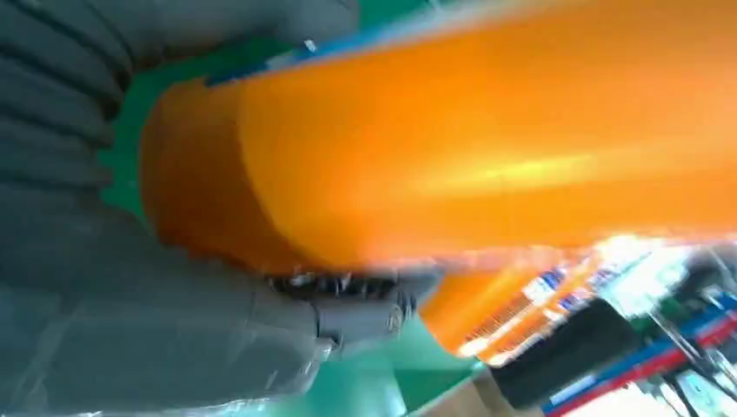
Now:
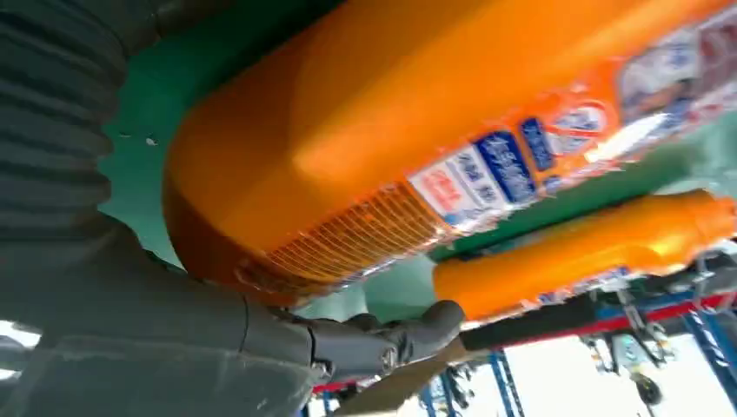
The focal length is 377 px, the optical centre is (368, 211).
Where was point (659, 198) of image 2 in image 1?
hidden
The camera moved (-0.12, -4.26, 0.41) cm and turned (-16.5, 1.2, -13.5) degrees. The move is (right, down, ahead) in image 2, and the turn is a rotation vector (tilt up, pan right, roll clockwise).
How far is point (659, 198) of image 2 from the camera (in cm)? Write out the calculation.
In image 1: hidden, so can't triangulate
Depth by eye ~ 35.0 cm
